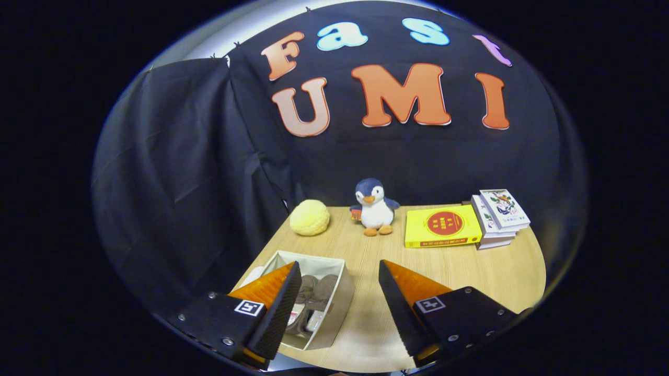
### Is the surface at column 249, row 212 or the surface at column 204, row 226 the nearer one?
surface at column 204, row 226

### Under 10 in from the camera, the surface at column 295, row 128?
no

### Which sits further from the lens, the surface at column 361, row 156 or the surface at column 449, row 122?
surface at column 361, row 156

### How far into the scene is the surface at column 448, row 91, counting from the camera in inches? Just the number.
16.5

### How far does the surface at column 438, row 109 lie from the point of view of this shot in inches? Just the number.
19.0

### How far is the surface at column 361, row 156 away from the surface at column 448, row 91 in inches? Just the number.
20.1

